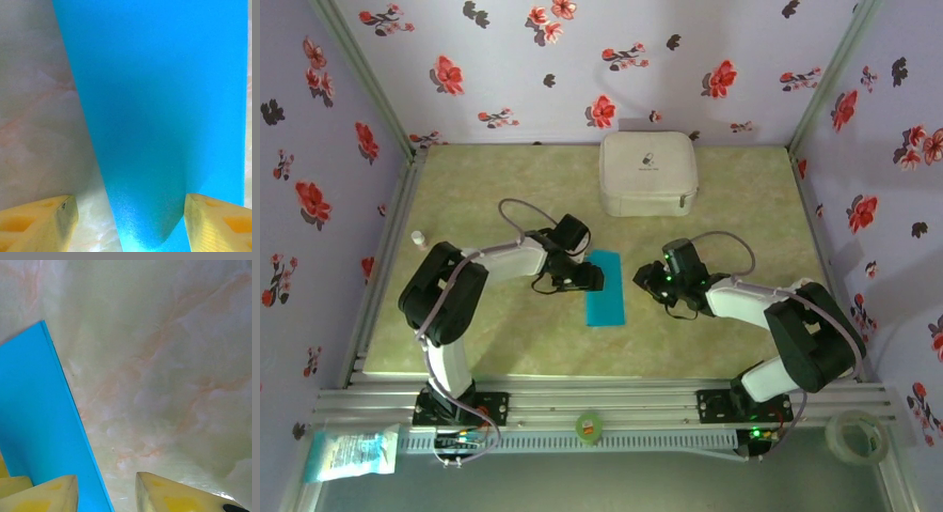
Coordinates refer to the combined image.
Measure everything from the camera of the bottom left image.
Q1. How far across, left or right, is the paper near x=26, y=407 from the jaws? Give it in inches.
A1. left 2.4 inches

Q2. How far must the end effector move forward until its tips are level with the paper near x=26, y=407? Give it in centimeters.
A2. 8.5 centimeters

